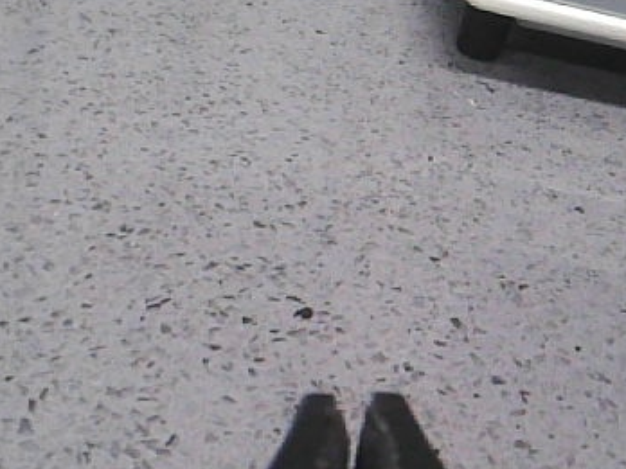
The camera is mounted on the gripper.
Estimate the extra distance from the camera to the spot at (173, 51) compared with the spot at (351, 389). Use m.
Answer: The gap is 0.100 m.
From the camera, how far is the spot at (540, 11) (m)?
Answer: It's roughly 0.277 m from the lens.
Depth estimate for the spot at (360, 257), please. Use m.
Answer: Approximately 0.213 m.
